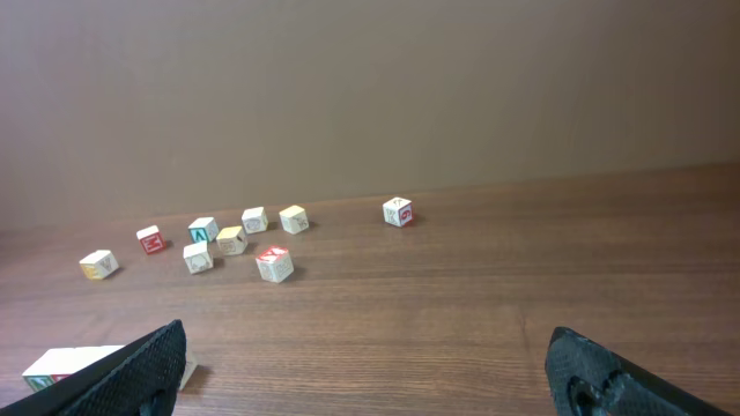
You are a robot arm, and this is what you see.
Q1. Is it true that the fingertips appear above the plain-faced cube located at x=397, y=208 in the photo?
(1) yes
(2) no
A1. (2)

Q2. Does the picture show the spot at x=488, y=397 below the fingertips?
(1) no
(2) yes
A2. (2)

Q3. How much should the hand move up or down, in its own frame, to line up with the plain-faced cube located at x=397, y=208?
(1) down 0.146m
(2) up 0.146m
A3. (1)

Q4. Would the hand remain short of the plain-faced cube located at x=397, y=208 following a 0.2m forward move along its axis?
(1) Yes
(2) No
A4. (1)

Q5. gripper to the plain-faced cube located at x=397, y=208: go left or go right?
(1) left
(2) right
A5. (2)

